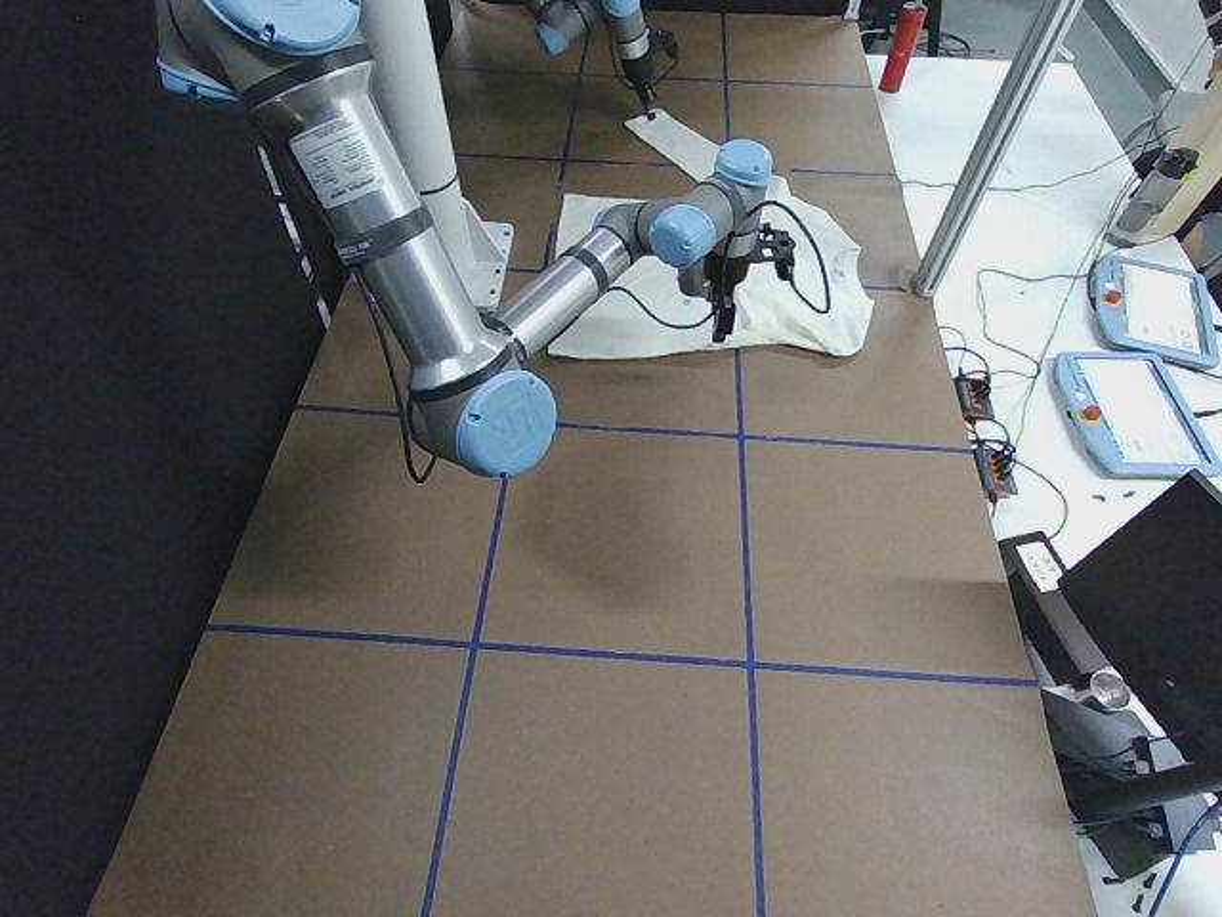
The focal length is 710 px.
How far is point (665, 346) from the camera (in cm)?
135.3
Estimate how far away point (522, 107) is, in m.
1.841
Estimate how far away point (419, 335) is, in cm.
68.6
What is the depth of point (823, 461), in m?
1.209
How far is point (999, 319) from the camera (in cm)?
155.0
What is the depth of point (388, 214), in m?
0.633
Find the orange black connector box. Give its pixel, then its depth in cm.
(972, 392), 138.1 cm
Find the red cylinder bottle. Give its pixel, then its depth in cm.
(907, 29), 195.1 cm
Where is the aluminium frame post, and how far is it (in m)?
(1039, 46), 1.035 m
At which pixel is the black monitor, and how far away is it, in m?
(1152, 593), 0.862 m
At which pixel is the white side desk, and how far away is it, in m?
(1011, 281), 1.619 m
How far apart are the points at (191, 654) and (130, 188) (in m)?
0.638
